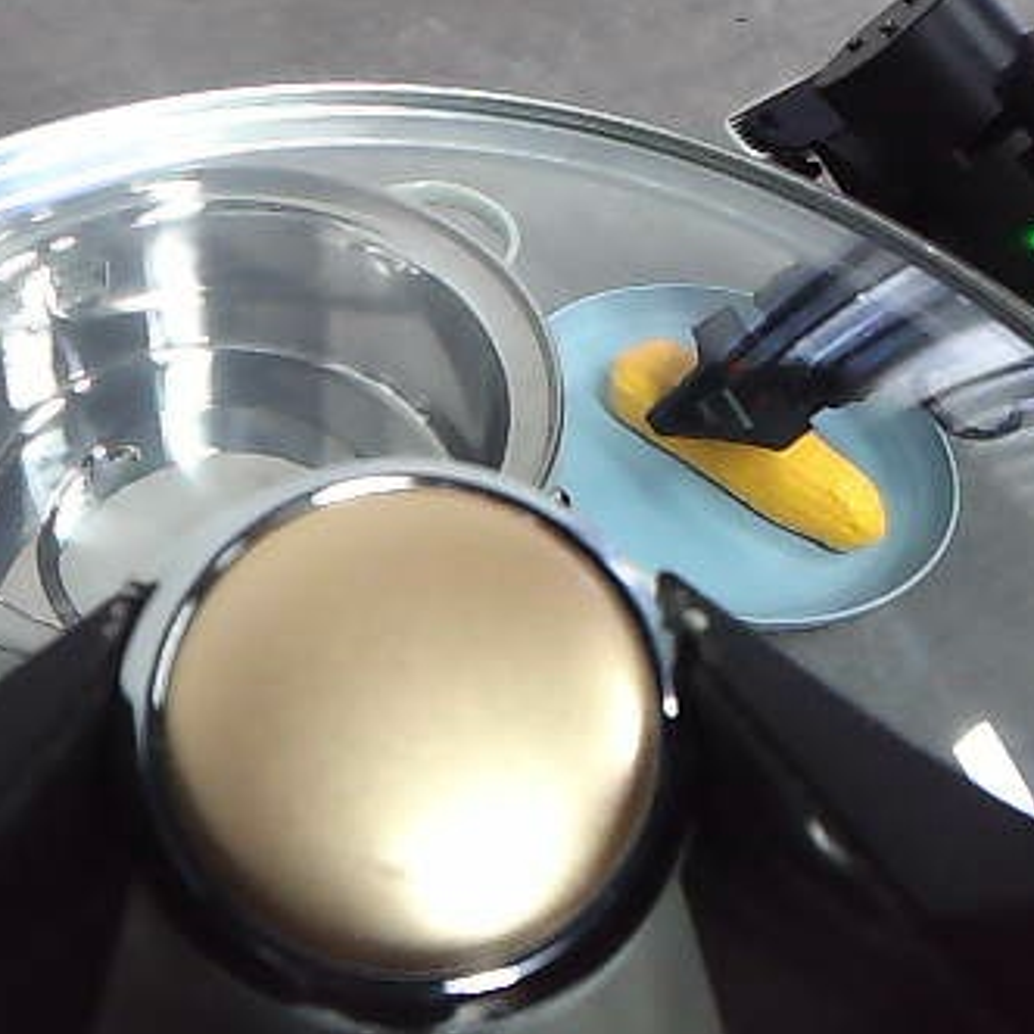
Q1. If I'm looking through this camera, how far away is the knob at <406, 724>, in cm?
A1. 9.8 cm

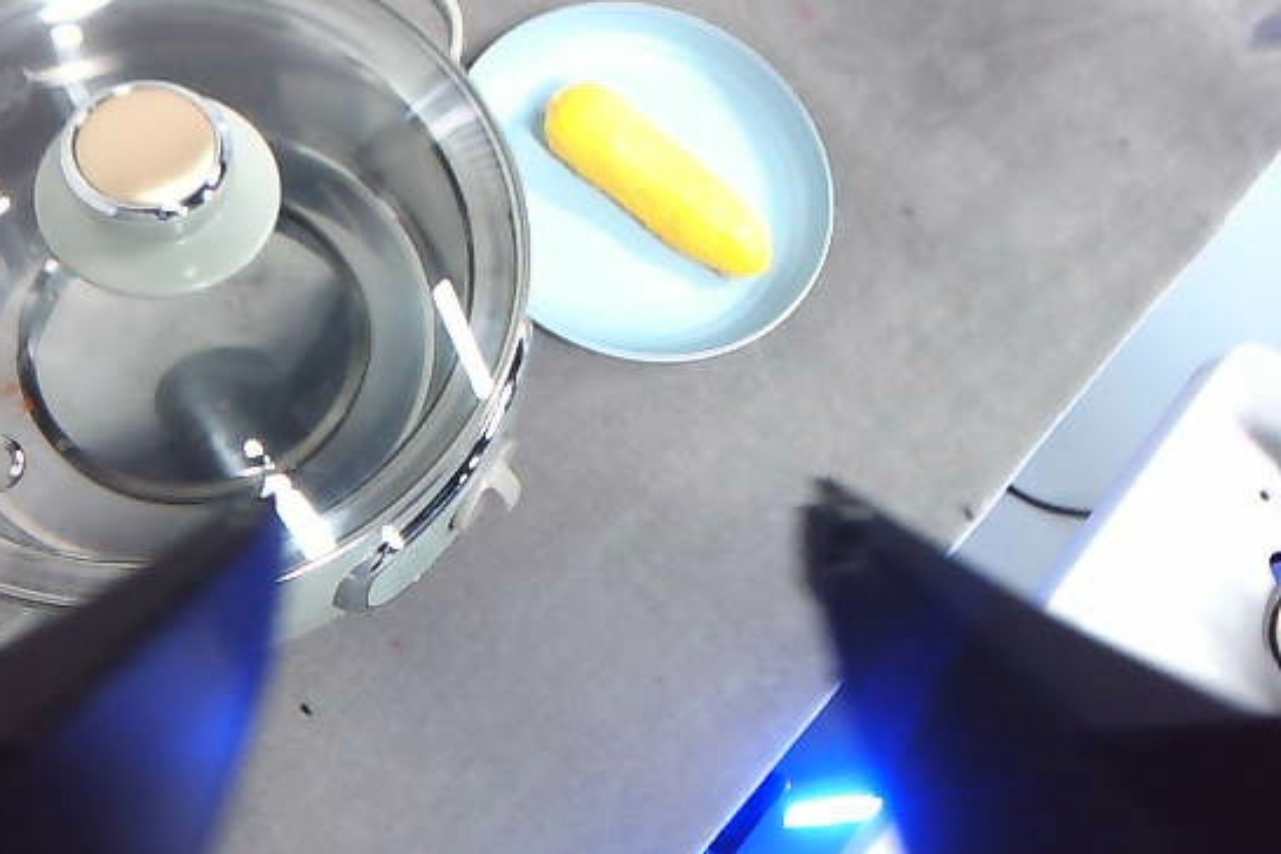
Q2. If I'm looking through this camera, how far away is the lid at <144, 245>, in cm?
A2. 31.6 cm

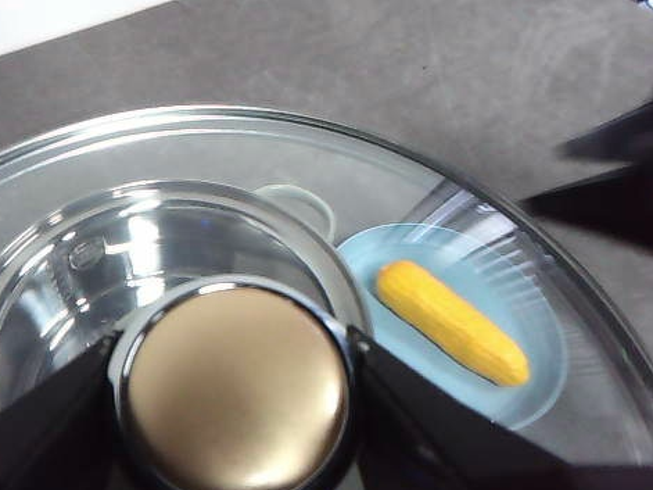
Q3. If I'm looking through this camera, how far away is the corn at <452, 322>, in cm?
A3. 49.5 cm

